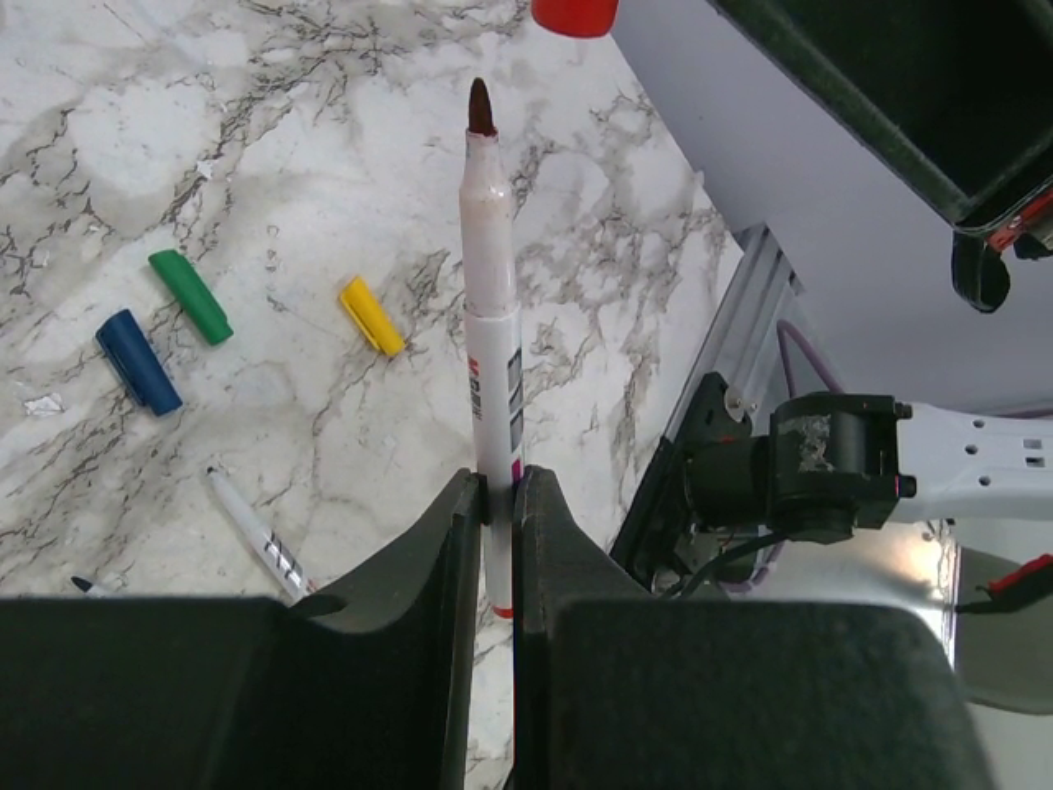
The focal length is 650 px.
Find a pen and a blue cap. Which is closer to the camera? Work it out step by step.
Pen: pixel (491, 305), depth: about 11.1 cm
Blue cap: pixel (122, 341), depth: about 24.1 cm
Comparison: 11.1 < 24.1
Closer: pen
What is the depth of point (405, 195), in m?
0.36
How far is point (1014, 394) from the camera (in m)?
0.66
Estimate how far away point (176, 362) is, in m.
0.26
